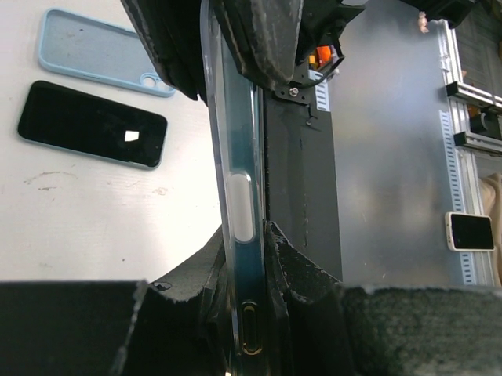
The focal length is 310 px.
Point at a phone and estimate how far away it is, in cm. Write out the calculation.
Location: (63, 117)
Opposite edges: (86, 154), (102, 98)
Apparent size = √((102 − 86)² + (154 − 98)²) = 58 px
Actual size ≈ 6.8 cm
Depth = focal length × actual size ÷ apparent size = 310 × 6.8 ÷ 58 = 36.3 cm
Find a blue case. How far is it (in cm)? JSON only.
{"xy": [79, 46], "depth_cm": 34.9}
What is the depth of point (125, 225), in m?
0.348
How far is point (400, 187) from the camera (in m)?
0.574
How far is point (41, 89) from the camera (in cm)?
32.4
